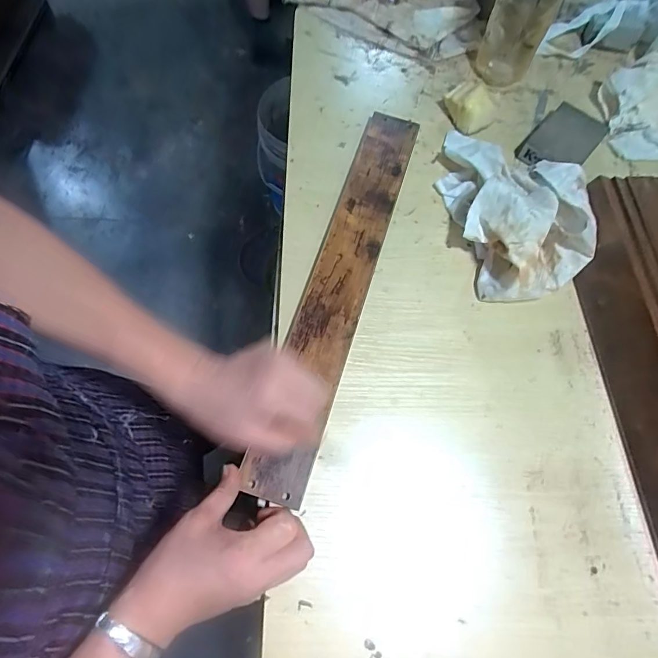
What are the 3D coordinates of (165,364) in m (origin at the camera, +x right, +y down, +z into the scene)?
(-0.130, 0.028, 0.354)

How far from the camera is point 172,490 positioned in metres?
0.568

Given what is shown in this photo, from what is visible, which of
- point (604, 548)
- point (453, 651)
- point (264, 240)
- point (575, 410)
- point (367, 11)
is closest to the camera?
point (453, 651)

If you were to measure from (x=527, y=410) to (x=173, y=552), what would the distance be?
1.116ft

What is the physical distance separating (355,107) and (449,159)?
5.66 inches

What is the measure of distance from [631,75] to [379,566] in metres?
0.662

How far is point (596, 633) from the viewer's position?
372 mm

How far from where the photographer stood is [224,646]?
3.638 ft

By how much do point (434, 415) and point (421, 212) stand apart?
0.238 m

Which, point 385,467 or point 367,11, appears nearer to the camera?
point 385,467

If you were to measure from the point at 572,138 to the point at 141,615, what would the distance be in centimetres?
64.9

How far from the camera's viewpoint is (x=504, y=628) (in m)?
0.368

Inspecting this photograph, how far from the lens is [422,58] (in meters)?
0.601

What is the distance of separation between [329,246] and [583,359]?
0.293 metres

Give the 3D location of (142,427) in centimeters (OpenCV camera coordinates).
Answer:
(-23.5, 12.4, 55.9)

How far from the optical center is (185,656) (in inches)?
42.77

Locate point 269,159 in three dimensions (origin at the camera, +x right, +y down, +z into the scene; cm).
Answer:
(-17.7, -50.6, 132.4)

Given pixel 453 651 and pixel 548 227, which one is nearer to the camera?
pixel 453 651

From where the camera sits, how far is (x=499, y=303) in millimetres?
475

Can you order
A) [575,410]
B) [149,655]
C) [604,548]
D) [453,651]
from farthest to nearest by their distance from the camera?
1. [575,410]
2. [604,548]
3. [453,651]
4. [149,655]

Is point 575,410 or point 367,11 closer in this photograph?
point 575,410

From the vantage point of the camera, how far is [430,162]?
1.794ft

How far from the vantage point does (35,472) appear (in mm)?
276
